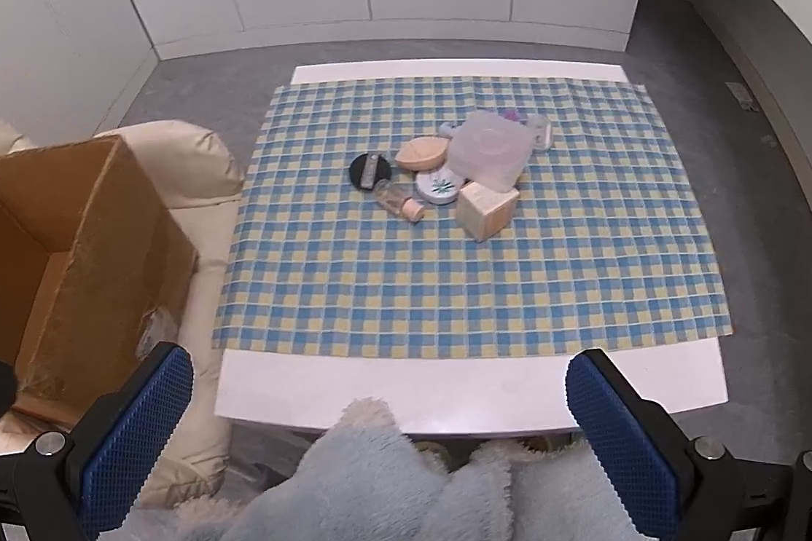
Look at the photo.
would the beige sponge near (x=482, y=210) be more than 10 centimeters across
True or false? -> False
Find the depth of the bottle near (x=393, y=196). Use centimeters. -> 51.7 centimeters
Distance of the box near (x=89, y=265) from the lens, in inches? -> 13.3 inches
